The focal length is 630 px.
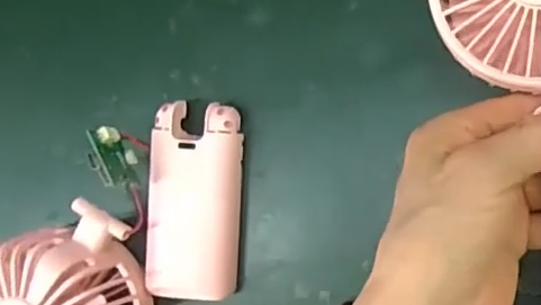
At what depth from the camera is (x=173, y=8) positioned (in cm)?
34.4

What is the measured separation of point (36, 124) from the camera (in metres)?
0.371

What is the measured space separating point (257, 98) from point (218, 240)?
72 mm

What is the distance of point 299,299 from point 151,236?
80mm

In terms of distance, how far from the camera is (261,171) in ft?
1.077

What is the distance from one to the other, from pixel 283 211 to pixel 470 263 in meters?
0.125

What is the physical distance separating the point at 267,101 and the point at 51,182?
13.1cm

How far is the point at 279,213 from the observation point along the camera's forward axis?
1.052ft

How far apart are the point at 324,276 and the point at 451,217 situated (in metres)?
0.109

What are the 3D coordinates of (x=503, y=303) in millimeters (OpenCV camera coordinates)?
(89, 58, 232)

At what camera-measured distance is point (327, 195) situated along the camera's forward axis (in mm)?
308

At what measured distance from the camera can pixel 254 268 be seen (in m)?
0.328

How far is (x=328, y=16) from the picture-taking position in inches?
12.15

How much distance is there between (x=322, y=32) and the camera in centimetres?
31.0

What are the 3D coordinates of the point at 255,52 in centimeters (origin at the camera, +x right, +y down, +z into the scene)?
(-0.6, -5.0, 32.5)

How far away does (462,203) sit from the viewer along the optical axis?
21.1 cm

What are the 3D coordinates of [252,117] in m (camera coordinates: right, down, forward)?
(-0.008, -0.017, 0.327)

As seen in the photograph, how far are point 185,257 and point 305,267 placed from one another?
59mm
